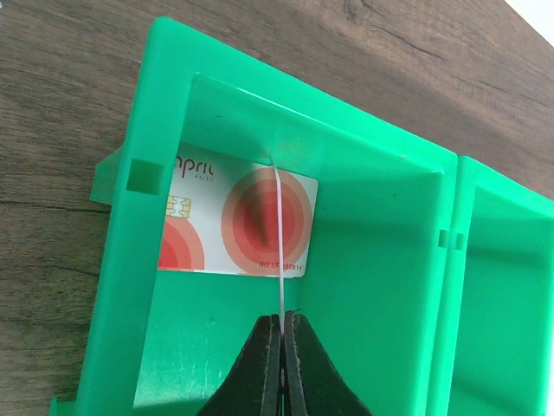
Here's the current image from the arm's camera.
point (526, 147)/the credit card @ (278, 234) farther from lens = point (526, 147)
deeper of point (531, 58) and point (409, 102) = point (531, 58)
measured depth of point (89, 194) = 13 centimetres
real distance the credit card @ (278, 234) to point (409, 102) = 14 centimetres
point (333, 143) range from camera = 12 centimetres
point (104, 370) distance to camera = 7 centimetres
